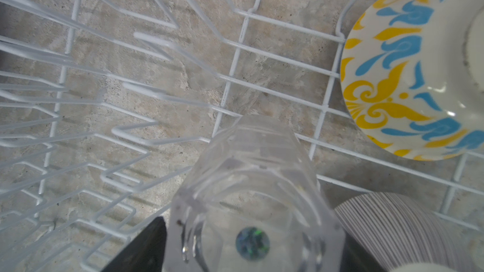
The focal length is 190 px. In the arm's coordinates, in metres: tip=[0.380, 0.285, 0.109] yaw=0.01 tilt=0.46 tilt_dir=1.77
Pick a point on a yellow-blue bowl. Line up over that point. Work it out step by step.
Yellow-blue bowl: at (401, 77)
Spot straight below the gripper: (249, 171)
Offset right in the picture ≈ 0.090 m
Offset up in the picture ≈ 0.070 m
Picture right, in the arm's axes = (cos(yaw), sin(yaw)) = (cos(0.01), sin(0.01)) = (1.000, 0.010)
Picture up, in the arm's axes = (-sin(yaw), cos(yaw)) = (-0.010, 1.000)
Move = offset right × picture right + offset up × picture up = 0.090 × (1.000, 0.010) + 0.070 × (-0.010, 1.000) = (0.089, 0.071) m
Target = tip + move = (0.380, 0.285) + (0.089, 0.071) = (0.469, 0.356) m
Length of the move = √(0.089² + 0.071²) = 0.114 m
Lined up already (within 0.02 m)? 0.114 ≥ 0.02, so no
